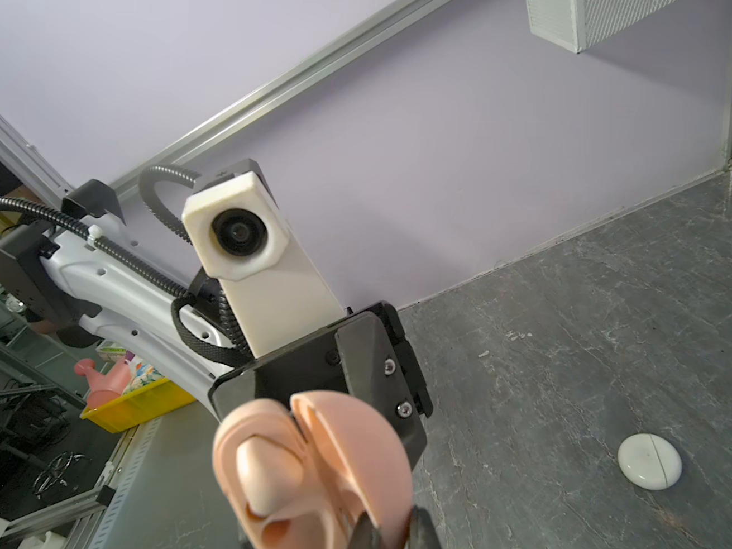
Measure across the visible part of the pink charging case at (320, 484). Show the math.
True span ≈ 4.1 cm
Endpoints: (235, 513), (406, 457)
Span in the image = √((406 − 235)² + (513 − 457)²) = 180 px
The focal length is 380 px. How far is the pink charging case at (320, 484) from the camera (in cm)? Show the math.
Depth = focal length × true span ÷ span in the image = 380 × 4.1 ÷ 180 = 8.7 cm
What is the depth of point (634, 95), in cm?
56.7
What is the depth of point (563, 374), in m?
0.474
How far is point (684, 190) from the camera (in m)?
0.592
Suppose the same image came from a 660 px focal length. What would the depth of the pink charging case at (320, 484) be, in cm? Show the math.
Depth = focal length × true span ÷ span in the image = 660 × 4.1 ÷ 180 = 15.0 cm
